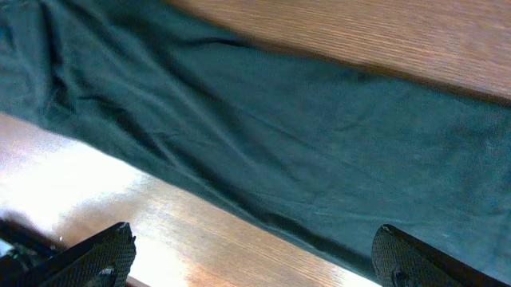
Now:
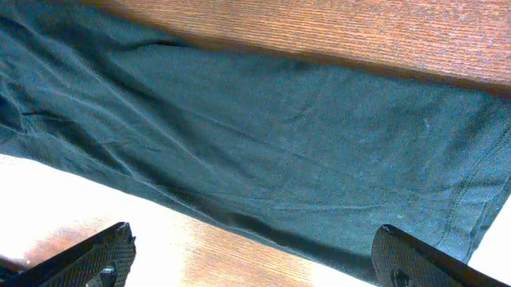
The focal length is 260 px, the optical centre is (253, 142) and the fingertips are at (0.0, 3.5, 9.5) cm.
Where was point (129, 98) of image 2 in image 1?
[185, 92]
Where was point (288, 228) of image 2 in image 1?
[328, 234]
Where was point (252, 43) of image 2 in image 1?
[314, 50]
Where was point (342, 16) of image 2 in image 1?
[410, 32]
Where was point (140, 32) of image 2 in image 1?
[204, 30]
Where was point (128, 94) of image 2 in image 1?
[184, 88]
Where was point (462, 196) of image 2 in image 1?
out of view
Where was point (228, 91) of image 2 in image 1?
[286, 94]
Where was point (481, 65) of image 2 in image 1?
out of view
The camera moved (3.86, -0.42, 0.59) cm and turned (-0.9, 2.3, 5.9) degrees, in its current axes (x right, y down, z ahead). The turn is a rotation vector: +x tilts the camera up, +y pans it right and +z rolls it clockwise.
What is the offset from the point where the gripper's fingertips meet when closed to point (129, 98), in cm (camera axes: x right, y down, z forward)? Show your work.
In image 1: (185, 92)
Lens distortion: small
With the camera's turn undone = (185, 92) rotated by (0.9, -2.3, -5.9) degrees = (168, 95)
Shift in x = 168 − 129 = 39 px
Pixels from centre = 168 − 253 = -85 px
Depth = (focal length × move right − pixels from centre × move ahead) / shift = (260 × 3.86 − (-85) × 0.59) / 39 = (1003.6 − (-50.15)) / 39 = 1053.75 / 39 = 27.0 cm
Right of the camera = (x − centre x) × depth / focal length = (129 − 253) × 27.0 / 260 = -12.9 cm
Down from the camera = (y − centre y) × depth / focal length = (98 − 142) × 27.0 / 260 = -4.6 cm
From the fingertips = (right, down, depth) − fingertips = (-12.9, -4.6, 27.0) − (0.0, 3.5, 9.5) = (-12.9, -8.1, 17.5) cm
Is that point where the fingertips would close? no
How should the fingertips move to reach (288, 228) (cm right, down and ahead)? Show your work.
In image 1: (328, 234)
Lens distortion: small
With the camera's turn undone = (328, 234) rotated by (0.9, -2.3, -5.9) degrees = (325, 221)
Shift in x = 325 − 288 = 37 px
Pixels from centre = 325 − 253 = 72 px
Depth = (focal length × move right − pixels from centre × move ahead) / shift = (260 × 3.86 − 72 × 0.59) / 37 = (1003.6 − 42.48) / 37 = 961.12 / 37 = 26.0 cm
Right of the camera = (x − centre x) × depth / focal length = (288 − 253) × 26.0 / 260 = 3.5 cm
Down from the camera = (y − centre y) × depth / focal length = (228 − 142) × 26.0 / 260 = 8.6 cm
From the fingertips = (right, down, depth) − fingertips = (3.5, 8.6, 26.0) − (0.0, 3.5, 9.5) = (3.5, 5.1, 16.5) cm
Is that point where the fingertips would close? no
